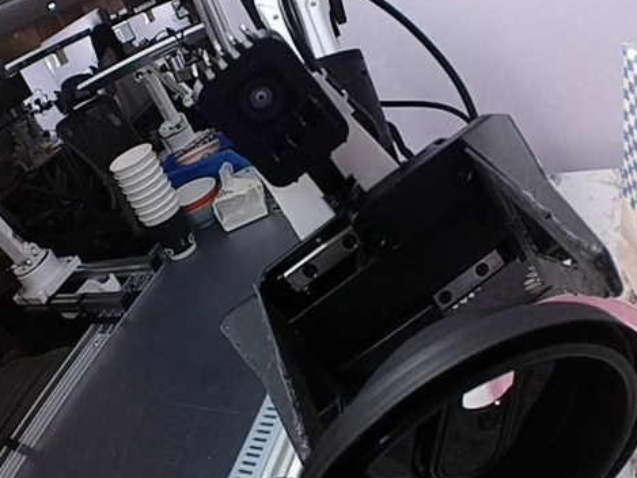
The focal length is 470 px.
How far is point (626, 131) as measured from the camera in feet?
1.327

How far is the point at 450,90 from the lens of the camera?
74.4 centimetres

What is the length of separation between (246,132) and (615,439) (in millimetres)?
141

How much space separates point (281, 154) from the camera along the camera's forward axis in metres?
0.152

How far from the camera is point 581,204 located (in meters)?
0.629

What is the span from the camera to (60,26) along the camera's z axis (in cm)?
389.5

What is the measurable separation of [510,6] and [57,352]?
101.0 centimetres

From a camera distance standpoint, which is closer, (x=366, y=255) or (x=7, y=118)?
(x=366, y=255)

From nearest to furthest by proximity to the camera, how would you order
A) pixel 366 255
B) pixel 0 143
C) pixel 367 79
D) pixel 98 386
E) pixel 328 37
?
1. pixel 366 255
2. pixel 367 79
3. pixel 328 37
4. pixel 98 386
5. pixel 0 143

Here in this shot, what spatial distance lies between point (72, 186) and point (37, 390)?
262.7 centimetres

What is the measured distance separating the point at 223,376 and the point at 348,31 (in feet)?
1.889

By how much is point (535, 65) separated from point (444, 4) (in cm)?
17.5

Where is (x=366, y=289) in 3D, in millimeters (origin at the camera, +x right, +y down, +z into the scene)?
(18, 19, 179)

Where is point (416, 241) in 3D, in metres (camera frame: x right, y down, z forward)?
(0.036, 0.001, 0.172)

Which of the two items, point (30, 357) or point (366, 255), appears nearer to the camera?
point (366, 255)

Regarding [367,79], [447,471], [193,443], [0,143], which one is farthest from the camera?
[0,143]

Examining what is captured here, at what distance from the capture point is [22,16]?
356.1cm

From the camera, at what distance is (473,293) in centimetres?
18.6

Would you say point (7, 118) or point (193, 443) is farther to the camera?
point (7, 118)

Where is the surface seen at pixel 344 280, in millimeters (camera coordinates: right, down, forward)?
(10, 16, 180)

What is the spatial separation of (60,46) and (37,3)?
1205mm

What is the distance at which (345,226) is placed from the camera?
17.9 centimetres

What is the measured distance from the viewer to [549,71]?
66.6 cm
